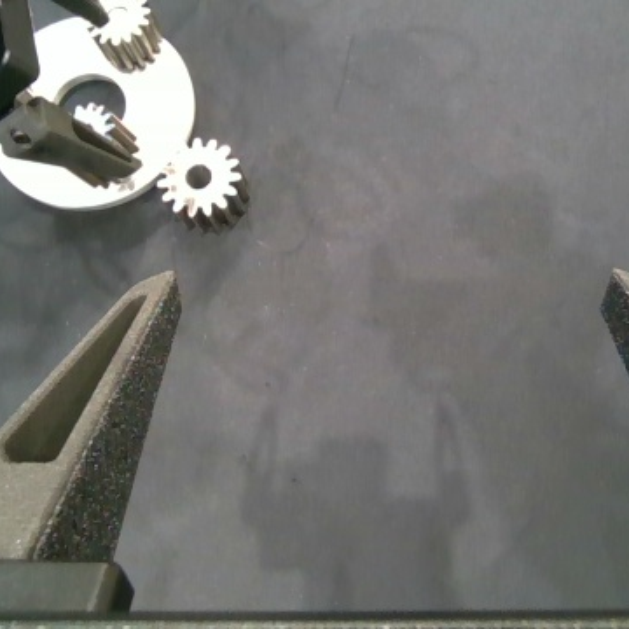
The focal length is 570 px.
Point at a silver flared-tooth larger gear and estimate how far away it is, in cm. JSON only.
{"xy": [201, 182], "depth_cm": 35.9}
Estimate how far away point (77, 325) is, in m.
0.355
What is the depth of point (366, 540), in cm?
32.9
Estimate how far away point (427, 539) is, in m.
0.328
